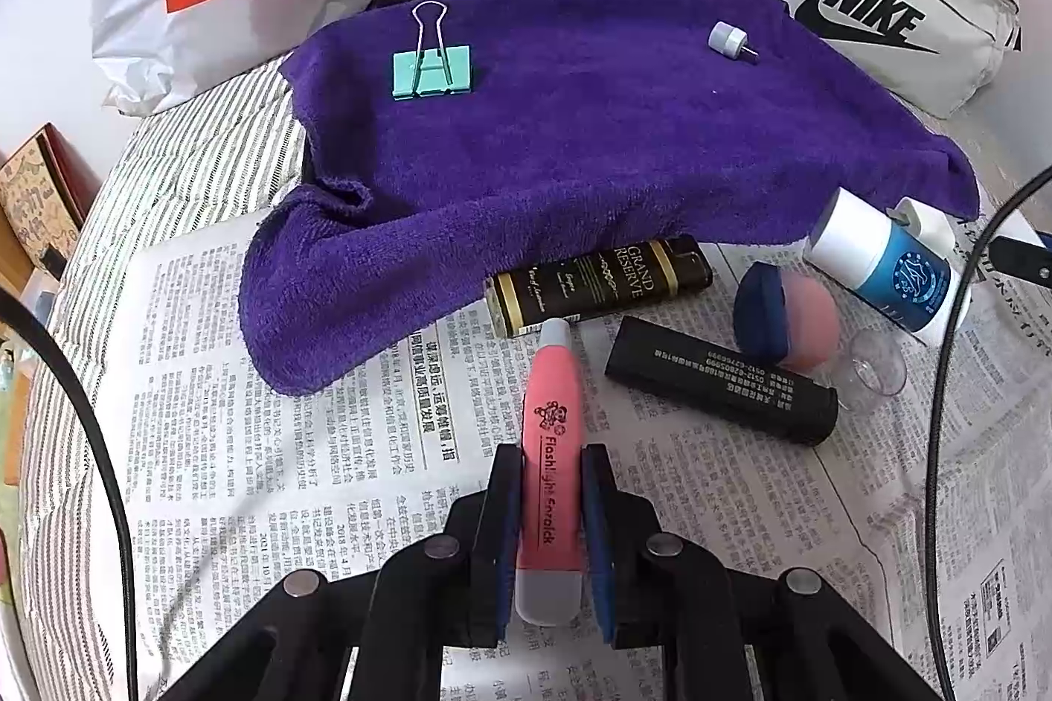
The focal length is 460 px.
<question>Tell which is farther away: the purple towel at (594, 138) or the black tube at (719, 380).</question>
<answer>purple towel</answer>
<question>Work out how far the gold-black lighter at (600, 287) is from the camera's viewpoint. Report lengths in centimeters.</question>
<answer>14.9</answer>
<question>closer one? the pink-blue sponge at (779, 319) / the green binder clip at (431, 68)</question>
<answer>pink-blue sponge</answer>
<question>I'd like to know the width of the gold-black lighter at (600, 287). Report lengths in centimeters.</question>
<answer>2.2</answer>
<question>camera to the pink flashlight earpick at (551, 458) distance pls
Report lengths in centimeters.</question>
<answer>11.3</answer>
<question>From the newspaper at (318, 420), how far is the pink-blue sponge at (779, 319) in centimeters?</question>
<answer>15.2</answer>
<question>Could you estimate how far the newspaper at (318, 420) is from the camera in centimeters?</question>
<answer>13.1</answer>
